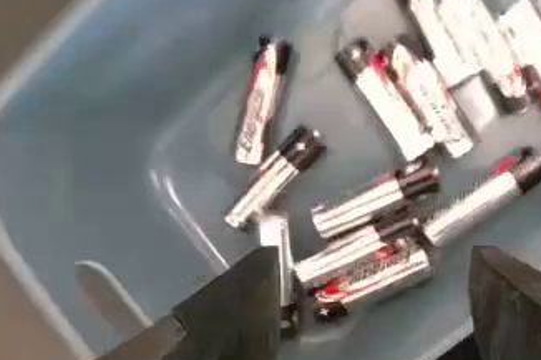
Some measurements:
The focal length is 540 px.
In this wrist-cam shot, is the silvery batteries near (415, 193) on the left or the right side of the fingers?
Right

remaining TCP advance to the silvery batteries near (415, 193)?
7.9 cm

